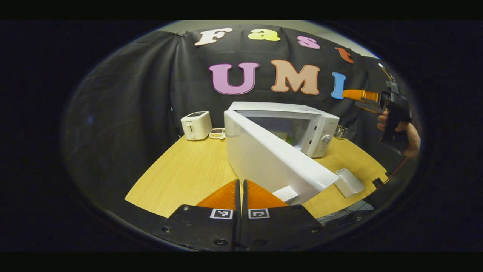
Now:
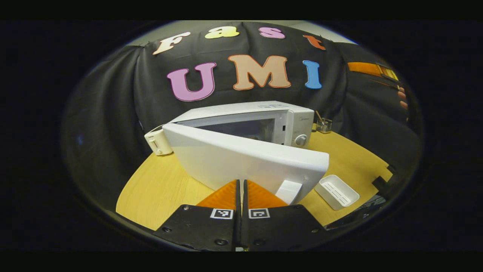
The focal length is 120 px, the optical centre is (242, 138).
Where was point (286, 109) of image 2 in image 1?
[320, 114]
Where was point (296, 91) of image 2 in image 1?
[321, 100]
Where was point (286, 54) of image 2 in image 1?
[319, 64]
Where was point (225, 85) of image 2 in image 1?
[263, 85]
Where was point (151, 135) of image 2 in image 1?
[189, 120]
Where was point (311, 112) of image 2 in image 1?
[337, 118]
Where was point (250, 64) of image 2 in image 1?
[289, 70]
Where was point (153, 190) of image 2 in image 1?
[190, 171]
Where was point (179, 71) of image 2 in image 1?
[222, 65]
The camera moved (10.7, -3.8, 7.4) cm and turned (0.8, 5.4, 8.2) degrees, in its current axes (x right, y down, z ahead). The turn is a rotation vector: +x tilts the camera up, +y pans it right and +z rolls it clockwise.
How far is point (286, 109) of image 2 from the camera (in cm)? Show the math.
In image 1: (320, 114)
Lens distortion: too large to triangulate
Estimated depth ≈ 30.4 cm
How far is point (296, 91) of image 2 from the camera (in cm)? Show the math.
In image 1: (321, 100)
Lens distortion: too large to triangulate
Estimated depth ≈ 65.0 cm
